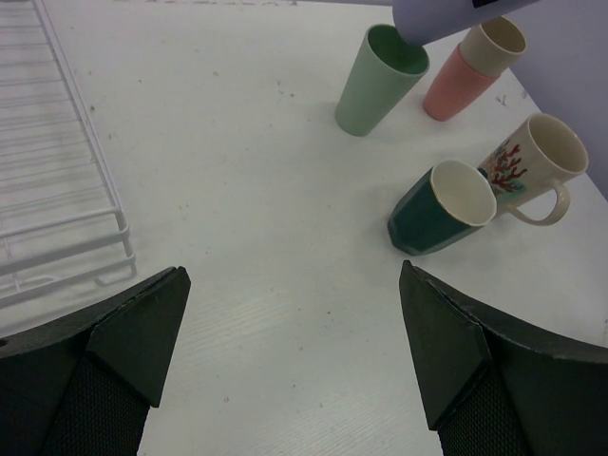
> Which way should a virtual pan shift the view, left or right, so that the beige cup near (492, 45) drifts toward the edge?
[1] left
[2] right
1
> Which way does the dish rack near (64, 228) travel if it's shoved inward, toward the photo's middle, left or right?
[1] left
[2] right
2
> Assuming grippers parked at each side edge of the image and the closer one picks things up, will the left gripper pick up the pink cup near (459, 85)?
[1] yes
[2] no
2
